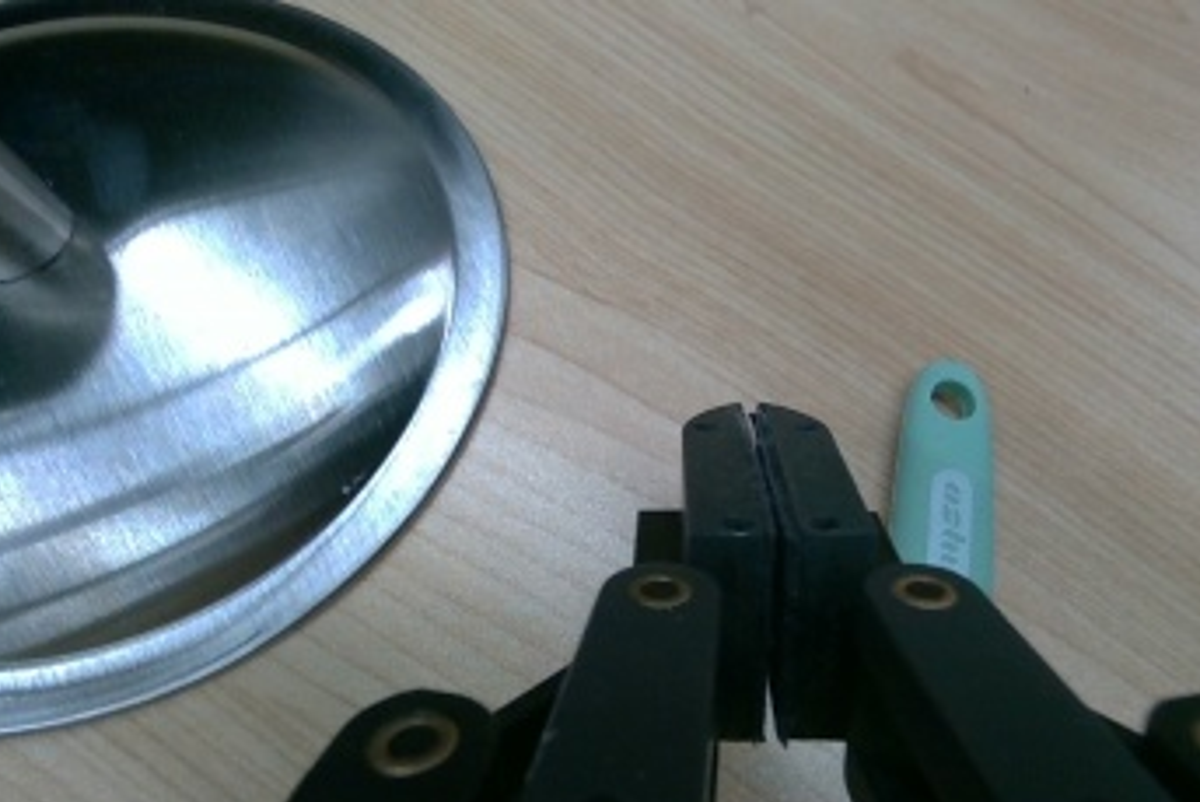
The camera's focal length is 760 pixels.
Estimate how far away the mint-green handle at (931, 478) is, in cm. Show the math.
Real span ~ 1.6 cm
Opposite edges: (893, 478), (991, 478)
Apparent span = 991 - 893 = 98 px
Distance = focal length * real span / apparent span = 760 * 1.6 / 98 = 12.4 cm
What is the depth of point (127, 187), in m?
0.14
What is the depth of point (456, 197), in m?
0.15
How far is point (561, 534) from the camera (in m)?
0.13
